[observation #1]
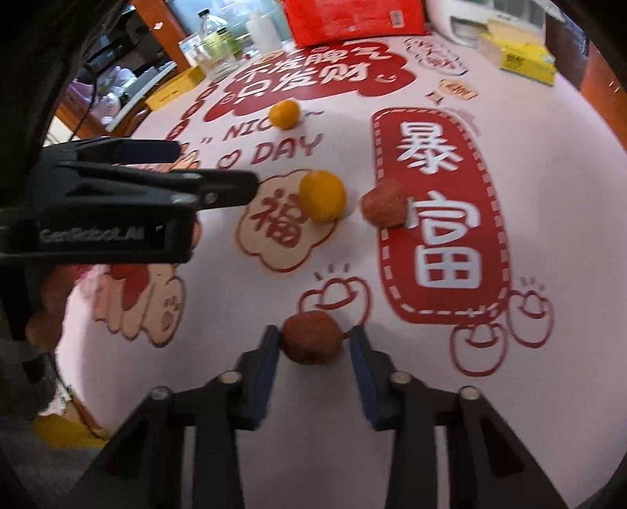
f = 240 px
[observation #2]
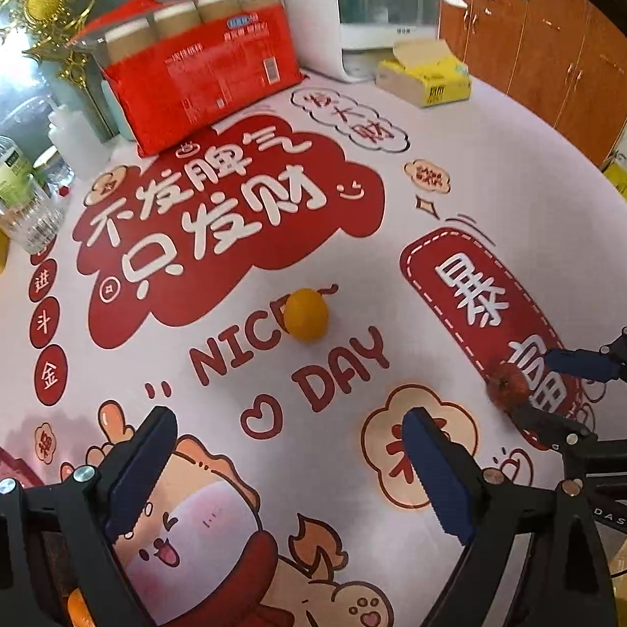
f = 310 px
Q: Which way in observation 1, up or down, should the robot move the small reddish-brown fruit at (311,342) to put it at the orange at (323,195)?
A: Up.
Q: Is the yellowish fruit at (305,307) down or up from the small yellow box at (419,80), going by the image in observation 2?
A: Down.
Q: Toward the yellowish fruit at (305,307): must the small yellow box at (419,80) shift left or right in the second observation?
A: Left.
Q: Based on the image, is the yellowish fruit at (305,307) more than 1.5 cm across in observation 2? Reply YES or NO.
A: YES.
